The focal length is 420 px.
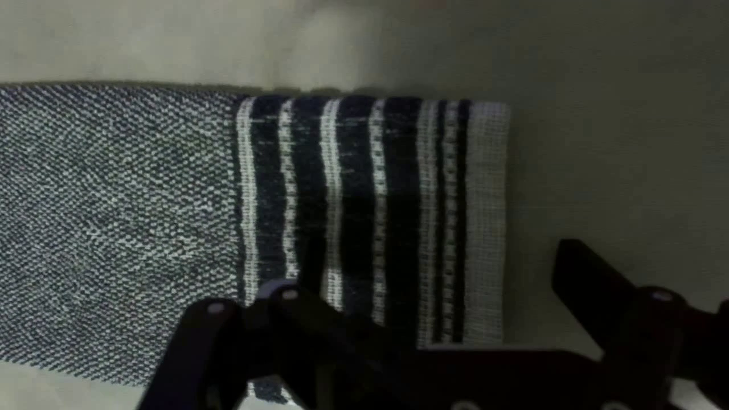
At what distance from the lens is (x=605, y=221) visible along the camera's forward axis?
0.526 ft

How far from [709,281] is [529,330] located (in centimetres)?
6.5

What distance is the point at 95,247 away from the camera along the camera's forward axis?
205mm

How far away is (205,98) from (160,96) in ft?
0.08

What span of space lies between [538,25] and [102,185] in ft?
0.67

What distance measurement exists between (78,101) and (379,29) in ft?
0.49

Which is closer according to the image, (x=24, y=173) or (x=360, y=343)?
(x=360, y=343)

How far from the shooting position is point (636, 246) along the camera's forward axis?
15.8cm

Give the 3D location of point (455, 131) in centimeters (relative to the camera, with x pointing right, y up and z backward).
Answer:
(3.3, 2.7, -15.1)

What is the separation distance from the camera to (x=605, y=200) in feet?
0.53

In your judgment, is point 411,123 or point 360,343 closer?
point 360,343

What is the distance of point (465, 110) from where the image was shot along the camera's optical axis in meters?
0.15

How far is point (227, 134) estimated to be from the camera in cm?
18.1

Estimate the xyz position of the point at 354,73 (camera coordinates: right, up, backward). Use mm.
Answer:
(-5, 59, -184)

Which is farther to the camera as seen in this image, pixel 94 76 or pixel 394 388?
pixel 94 76

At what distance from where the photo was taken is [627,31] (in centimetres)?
15.5

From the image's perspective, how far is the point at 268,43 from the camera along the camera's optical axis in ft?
0.64

